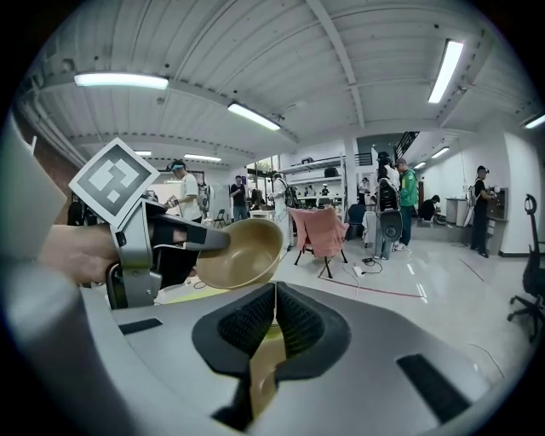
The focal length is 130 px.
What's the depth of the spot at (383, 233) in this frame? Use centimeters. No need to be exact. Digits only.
158
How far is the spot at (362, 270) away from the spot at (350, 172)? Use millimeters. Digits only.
2476
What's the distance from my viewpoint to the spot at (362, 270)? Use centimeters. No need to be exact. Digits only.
151
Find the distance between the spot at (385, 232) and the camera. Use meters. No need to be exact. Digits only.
1.54
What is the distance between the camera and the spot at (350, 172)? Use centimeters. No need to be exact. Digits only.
290
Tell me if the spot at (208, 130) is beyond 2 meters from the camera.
yes
